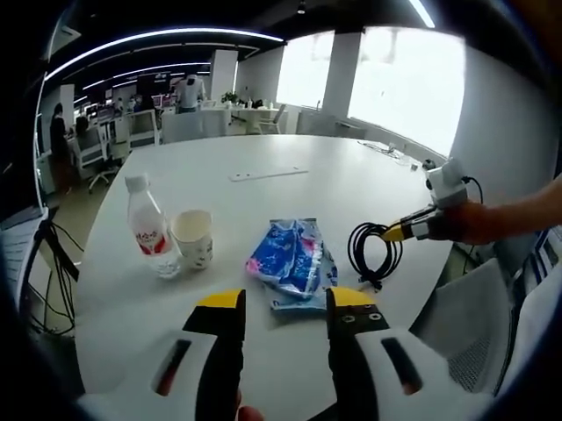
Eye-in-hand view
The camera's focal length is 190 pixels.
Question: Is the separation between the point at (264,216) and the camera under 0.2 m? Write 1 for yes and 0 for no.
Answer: 0

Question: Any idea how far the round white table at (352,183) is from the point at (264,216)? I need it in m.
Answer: around 0.40 m

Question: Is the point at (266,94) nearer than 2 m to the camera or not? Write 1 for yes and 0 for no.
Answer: 0

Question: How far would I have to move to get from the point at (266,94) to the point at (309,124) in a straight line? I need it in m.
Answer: around 3.31 m

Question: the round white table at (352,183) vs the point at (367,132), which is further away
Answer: the point at (367,132)

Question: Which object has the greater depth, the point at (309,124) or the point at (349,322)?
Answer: the point at (309,124)

